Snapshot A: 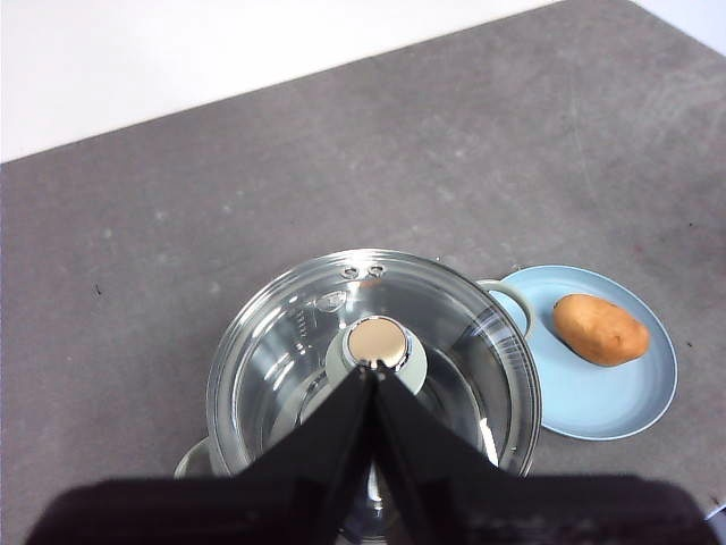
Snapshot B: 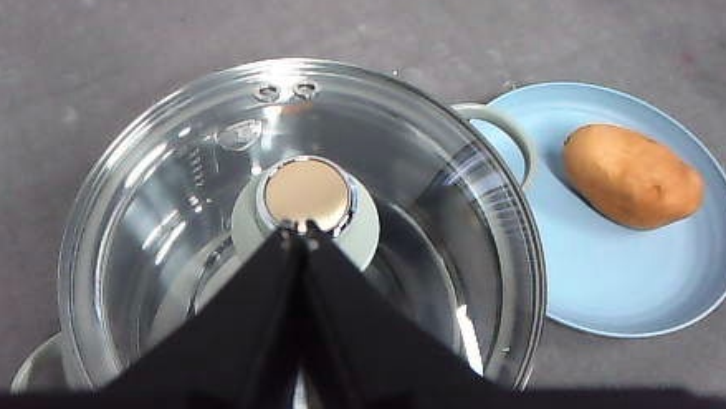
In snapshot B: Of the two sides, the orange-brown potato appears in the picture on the right.
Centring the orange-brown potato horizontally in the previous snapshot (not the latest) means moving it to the left.
